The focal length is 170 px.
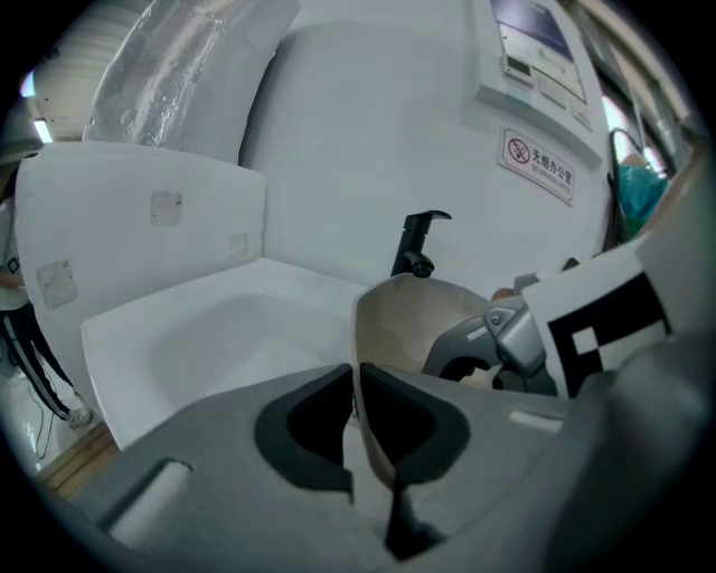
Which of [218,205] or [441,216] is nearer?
[441,216]

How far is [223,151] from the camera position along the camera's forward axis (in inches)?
10.73

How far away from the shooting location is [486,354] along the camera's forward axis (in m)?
0.092

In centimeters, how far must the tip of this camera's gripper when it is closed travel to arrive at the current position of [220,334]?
23.9

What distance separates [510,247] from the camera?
30.9cm

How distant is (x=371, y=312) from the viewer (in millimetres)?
161

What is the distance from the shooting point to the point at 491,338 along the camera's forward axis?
89 mm

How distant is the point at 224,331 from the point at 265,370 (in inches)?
3.59

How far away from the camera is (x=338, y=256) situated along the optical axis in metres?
0.403

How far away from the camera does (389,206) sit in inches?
13.75

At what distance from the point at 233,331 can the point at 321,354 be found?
0.156m

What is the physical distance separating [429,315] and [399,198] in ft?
0.843

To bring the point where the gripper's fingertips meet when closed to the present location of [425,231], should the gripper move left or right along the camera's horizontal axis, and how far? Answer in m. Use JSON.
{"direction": "right", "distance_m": 0.104}

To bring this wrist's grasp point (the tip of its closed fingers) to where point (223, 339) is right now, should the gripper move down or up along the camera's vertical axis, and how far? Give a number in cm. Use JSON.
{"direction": "down", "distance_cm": 3.4}

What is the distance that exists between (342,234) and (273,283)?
190 millimetres

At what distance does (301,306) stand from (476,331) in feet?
0.845

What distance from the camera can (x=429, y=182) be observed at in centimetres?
31.8

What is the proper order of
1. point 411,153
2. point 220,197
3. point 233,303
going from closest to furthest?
1. point 233,303
2. point 220,197
3. point 411,153

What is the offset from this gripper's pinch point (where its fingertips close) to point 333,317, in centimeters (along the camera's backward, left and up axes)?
(-16.9, 4.5, -0.4)

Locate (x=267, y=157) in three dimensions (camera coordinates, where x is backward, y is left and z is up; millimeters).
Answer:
(-367, 241, 345)

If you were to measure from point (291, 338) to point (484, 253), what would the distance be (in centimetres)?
45.1

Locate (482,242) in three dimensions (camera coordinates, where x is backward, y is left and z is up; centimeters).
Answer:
(-32.4, -28.6, 9.3)

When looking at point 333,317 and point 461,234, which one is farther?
point 461,234

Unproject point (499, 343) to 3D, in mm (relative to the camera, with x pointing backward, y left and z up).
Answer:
(-71, -76, -32)

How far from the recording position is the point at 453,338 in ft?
0.380

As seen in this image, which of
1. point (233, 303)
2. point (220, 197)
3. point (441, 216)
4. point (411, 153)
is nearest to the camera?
point (441, 216)
